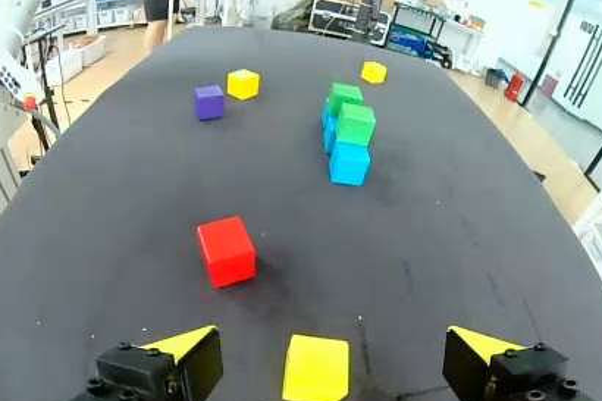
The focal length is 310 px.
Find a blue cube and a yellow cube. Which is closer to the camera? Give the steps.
Blue cube: at (350, 163), depth ~ 27.7 cm
Yellow cube: at (316, 362), depth ~ 14.2 cm
Compare the depths: 14.2 < 27.7
Answer: yellow cube
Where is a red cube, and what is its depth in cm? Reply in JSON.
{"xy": [228, 251], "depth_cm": 17.5}
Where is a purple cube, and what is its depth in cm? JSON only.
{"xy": [209, 97], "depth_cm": 30.0}
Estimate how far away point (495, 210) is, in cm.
32.8
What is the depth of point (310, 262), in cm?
22.1
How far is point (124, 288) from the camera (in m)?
0.166
